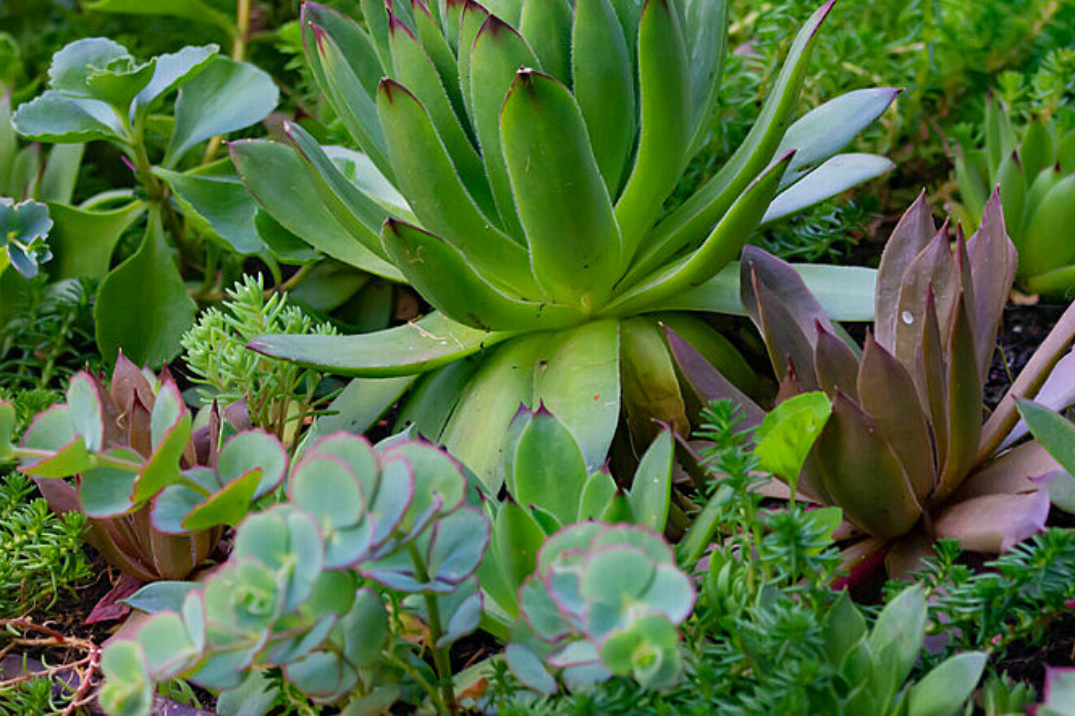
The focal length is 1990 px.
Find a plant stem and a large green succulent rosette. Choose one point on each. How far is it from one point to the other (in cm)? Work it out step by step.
Plant stem: at (241, 5), depth ~ 52.4 cm
Large green succulent rosette: at (548, 175), depth ~ 37.2 cm
Difference across the image ~ 9.5 cm
Depth difference = 52.4 - 37.2 = 15.2 cm
Distance = sqrt(difference across the image**2 + depth difference**2) = sqrt(9.5**2 + 15.2**2) = 17.9 cm
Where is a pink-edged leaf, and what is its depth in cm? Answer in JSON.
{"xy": [1049, 353], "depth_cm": 36.9}
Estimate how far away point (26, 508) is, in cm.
38.4
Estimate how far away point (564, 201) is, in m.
0.38
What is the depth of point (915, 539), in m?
0.36
